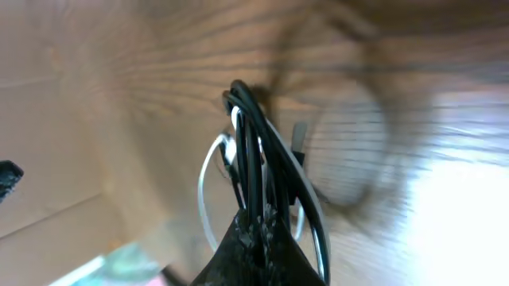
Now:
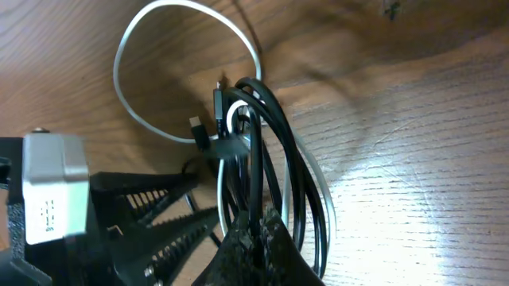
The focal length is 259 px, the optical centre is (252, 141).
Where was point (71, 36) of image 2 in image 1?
out of view
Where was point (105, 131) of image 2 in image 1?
[215, 70]
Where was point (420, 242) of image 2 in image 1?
out of view
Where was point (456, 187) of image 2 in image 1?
out of view
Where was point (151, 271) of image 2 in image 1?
out of view
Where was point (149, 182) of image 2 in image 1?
moved
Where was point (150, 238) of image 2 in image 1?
moved
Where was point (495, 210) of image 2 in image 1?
out of view
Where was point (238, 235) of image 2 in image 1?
on the gripper
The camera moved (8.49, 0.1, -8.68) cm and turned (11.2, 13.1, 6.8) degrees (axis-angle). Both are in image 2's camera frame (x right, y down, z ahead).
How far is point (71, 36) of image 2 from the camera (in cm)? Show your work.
Same point in image 1: out of view, so can't triangulate
Depth by eye ≈ 27.4 cm
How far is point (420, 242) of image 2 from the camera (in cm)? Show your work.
Same point in image 1: out of view, so can't triangulate
Depth by eye ≈ 15.0 cm
